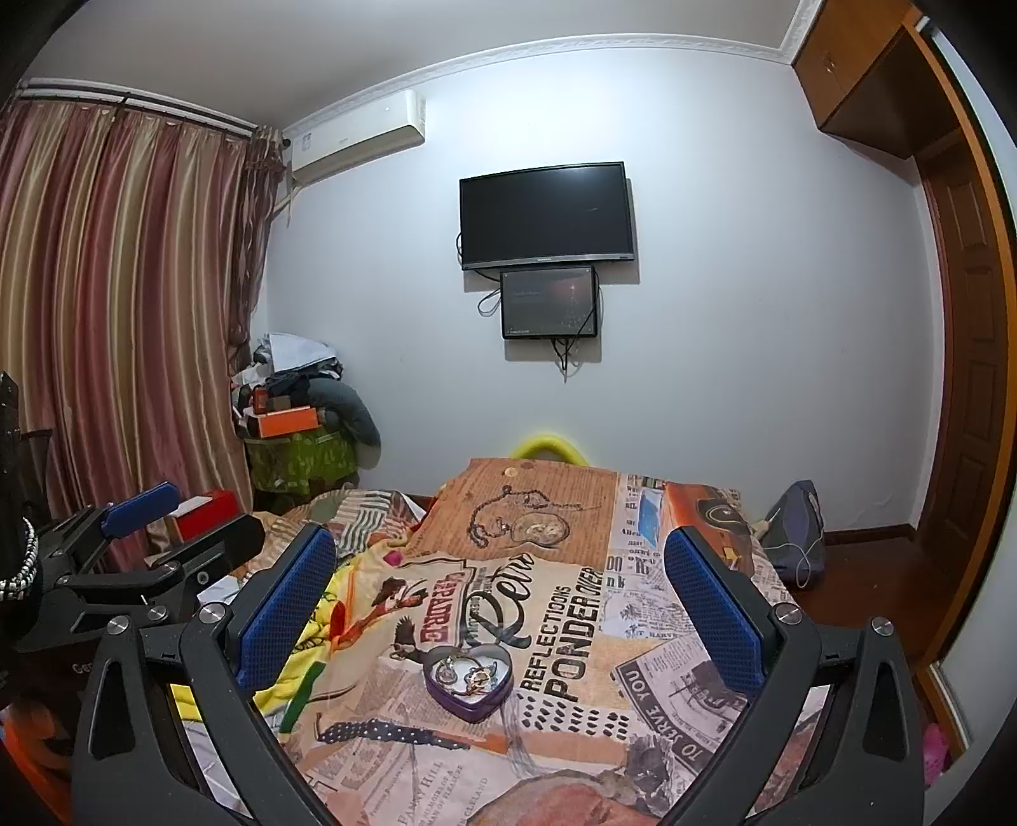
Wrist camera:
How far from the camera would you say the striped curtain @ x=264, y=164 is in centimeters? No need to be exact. 173cm
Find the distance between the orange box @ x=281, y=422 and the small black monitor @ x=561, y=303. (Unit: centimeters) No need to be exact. 130cm
